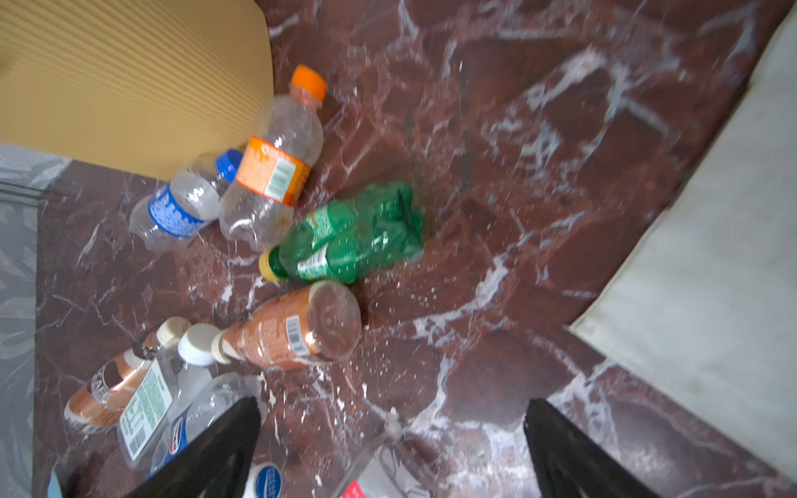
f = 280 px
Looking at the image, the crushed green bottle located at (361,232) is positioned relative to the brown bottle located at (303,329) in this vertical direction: up.
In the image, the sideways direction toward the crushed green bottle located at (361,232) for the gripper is left.
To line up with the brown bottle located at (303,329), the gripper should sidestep left.
